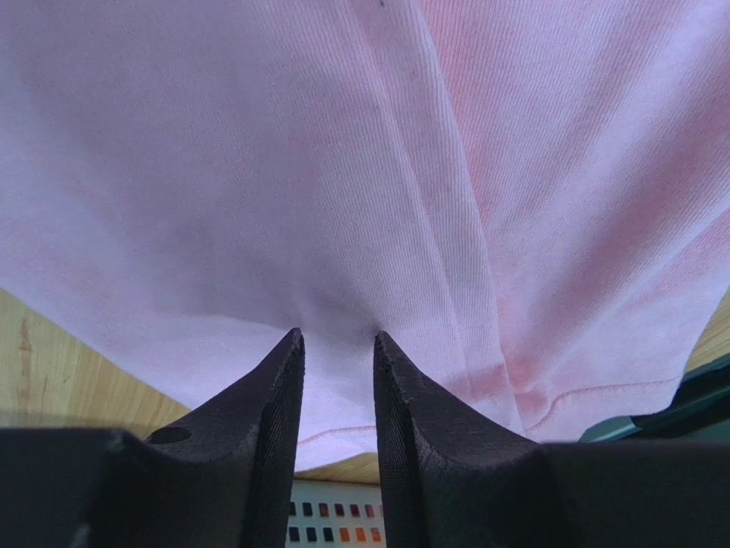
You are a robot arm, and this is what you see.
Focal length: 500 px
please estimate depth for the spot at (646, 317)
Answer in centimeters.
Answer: roughly 17.7 cm
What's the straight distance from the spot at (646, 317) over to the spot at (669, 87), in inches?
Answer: roughly 3.7 in
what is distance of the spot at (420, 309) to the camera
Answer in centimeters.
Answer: roughly 15.2 cm
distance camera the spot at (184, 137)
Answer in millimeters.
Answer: roughly 103 mm
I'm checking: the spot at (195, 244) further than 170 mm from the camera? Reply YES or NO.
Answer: NO
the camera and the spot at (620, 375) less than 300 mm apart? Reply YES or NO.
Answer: YES
